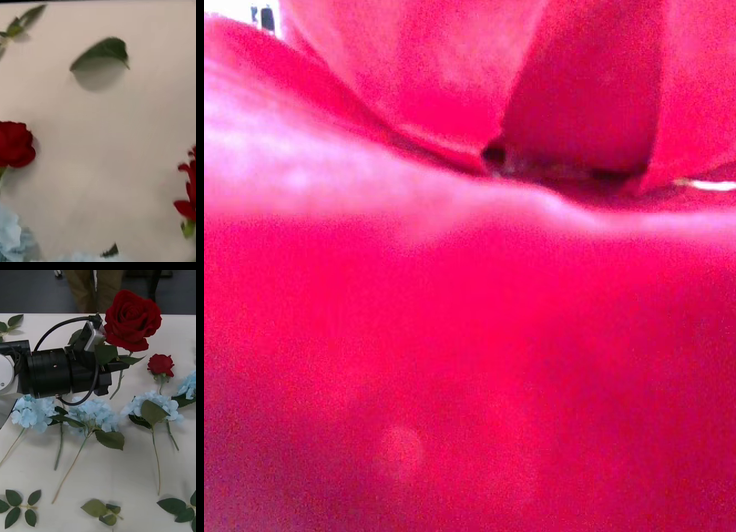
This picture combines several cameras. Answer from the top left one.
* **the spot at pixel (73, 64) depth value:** 54.4 cm.
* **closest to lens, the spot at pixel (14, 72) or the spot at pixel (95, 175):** The spot at pixel (95, 175).
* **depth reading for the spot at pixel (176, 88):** 42.5 cm.
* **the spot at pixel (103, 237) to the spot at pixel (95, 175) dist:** 8.2 cm.
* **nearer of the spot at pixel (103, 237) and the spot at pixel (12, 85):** The spot at pixel (103, 237).
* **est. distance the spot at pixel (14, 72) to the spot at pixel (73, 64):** 16.2 cm.
